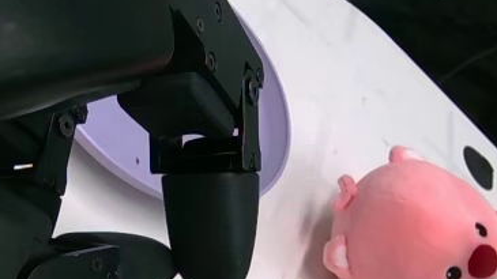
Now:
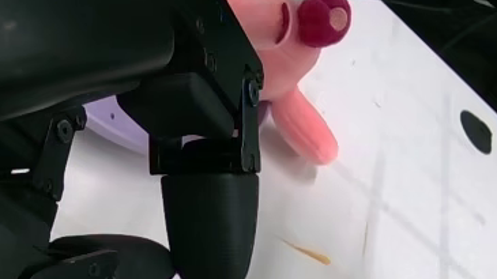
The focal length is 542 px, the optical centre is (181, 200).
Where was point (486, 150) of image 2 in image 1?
[488, 186]
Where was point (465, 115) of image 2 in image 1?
[467, 150]
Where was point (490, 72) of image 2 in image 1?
[488, 103]
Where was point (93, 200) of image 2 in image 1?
hidden
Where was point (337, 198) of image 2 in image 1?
hidden
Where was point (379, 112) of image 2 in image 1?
[387, 149]
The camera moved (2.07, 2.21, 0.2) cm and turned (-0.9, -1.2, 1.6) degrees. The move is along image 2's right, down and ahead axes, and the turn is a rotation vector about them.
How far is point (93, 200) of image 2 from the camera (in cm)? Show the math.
In image 1: hidden, so can't triangulate
Depth by eye ~ 29.7 cm
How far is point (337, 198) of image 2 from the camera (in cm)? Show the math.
In image 1: hidden, so can't triangulate
Depth by eye ~ 42.8 cm
